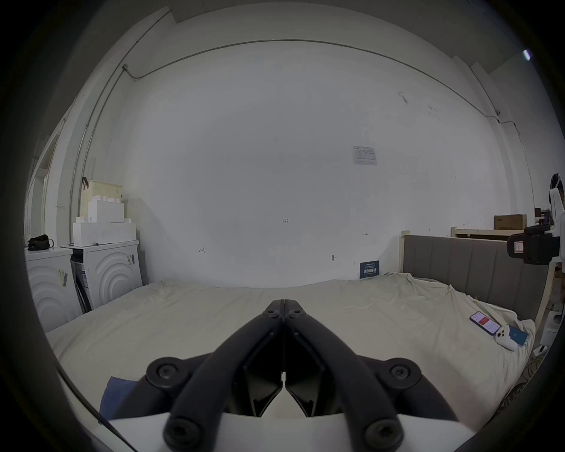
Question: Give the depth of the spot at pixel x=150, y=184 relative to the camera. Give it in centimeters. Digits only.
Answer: 119.5

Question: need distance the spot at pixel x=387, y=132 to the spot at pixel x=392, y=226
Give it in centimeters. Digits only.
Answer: 86.1

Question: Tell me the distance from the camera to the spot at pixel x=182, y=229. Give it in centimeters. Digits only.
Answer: 119.1

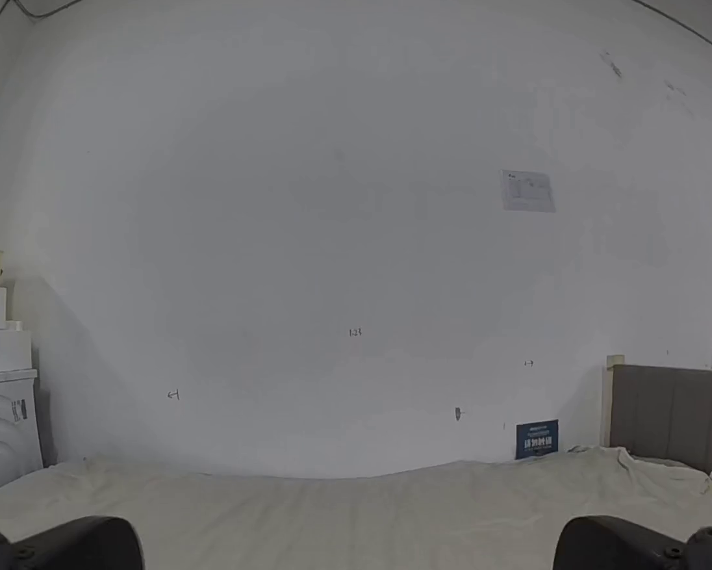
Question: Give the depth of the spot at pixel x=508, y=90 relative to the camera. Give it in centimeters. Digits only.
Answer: 135.6

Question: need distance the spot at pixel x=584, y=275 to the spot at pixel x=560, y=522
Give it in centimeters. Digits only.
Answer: 93.9

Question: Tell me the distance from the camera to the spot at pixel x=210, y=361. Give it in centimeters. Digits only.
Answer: 115.6

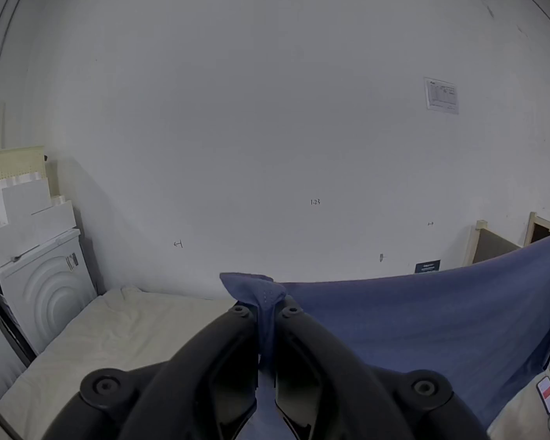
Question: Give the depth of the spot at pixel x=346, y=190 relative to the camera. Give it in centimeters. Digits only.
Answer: 90.3

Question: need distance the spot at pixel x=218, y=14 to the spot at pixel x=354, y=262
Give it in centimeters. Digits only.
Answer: 131.6

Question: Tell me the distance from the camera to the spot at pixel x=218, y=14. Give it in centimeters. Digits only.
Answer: 67.4

